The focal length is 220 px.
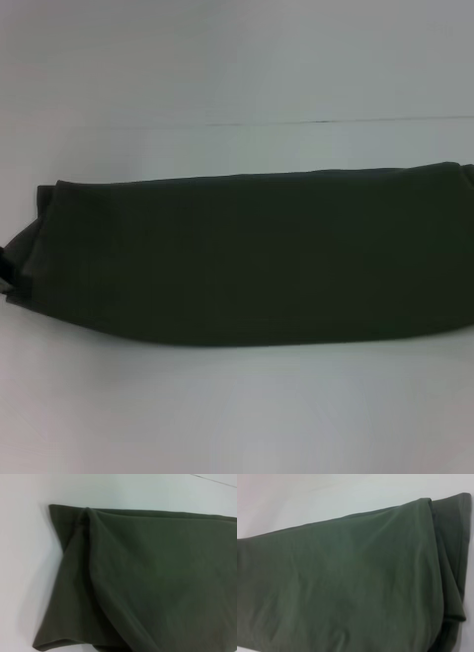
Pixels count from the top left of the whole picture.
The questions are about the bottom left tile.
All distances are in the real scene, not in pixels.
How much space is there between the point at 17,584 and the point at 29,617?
0.032m

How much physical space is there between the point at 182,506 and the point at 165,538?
0.304 feet

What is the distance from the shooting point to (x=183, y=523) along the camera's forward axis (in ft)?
1.254

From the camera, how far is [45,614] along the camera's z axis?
0.215 metres

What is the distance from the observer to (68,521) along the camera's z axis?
261 mm

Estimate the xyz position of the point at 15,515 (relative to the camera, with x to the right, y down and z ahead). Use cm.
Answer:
(-10.3, -5.0, 23.2)

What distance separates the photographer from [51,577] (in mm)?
230

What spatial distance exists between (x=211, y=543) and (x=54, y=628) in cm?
31.4

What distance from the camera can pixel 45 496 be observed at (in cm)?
25.8

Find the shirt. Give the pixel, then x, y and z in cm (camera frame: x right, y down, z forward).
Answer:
[148,574], at (4.3, 1.3, 29.8)

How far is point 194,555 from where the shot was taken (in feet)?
1.208

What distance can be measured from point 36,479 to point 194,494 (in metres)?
0.299

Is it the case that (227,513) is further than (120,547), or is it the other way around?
(227,513)

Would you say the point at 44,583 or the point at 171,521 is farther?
the point at 171,521

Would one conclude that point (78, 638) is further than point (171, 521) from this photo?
No

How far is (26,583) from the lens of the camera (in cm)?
21.6

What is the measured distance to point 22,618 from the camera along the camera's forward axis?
0.204 meters

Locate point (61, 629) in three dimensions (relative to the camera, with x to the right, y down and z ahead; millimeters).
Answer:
(-52, 61, 215)
